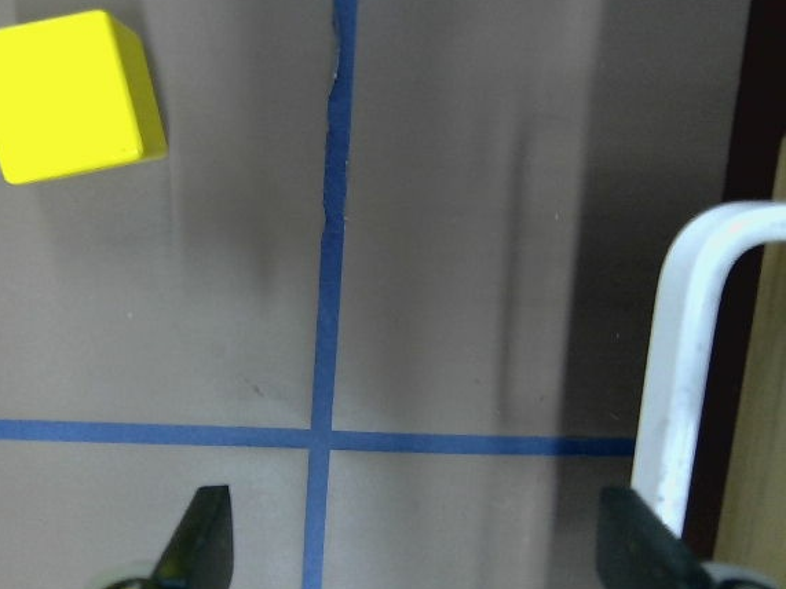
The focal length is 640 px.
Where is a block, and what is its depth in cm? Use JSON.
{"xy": [62, 84], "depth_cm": 21.3}
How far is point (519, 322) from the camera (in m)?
0.30
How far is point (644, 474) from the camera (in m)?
0.16
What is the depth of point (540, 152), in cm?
28.3
